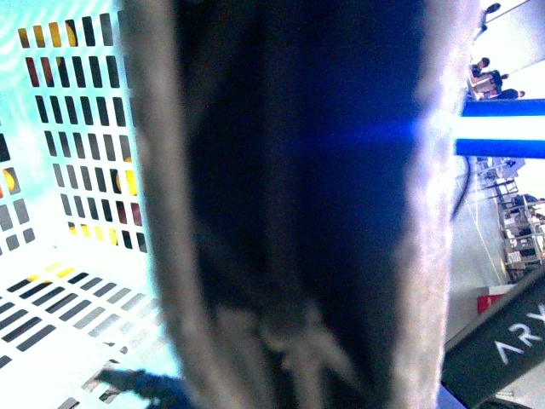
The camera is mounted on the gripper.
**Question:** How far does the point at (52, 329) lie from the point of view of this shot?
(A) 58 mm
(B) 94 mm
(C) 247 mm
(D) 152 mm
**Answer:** (C)

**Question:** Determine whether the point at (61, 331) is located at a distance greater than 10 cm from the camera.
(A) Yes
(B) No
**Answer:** (A)

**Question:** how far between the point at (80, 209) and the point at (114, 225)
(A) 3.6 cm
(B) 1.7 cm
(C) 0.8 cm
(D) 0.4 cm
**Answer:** (A)

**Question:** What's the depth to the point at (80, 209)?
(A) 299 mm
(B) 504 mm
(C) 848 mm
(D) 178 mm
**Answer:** (A)

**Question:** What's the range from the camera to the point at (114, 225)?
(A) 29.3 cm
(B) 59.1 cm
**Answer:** (A)

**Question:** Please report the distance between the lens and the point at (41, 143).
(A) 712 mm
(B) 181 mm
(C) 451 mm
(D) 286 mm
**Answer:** (D)

